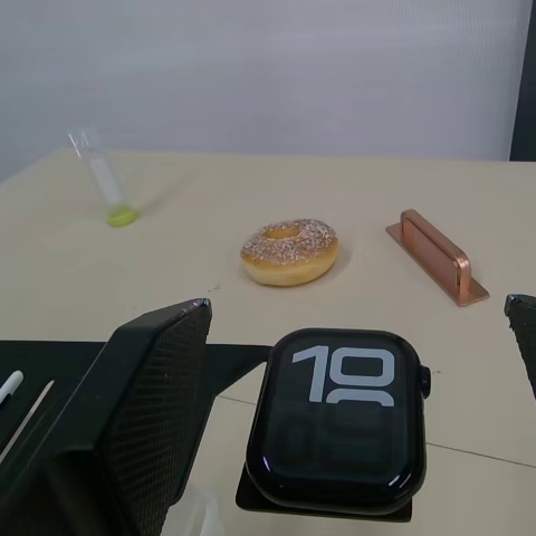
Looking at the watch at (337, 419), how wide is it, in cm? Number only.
3.4
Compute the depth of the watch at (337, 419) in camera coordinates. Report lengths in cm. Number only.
8.6
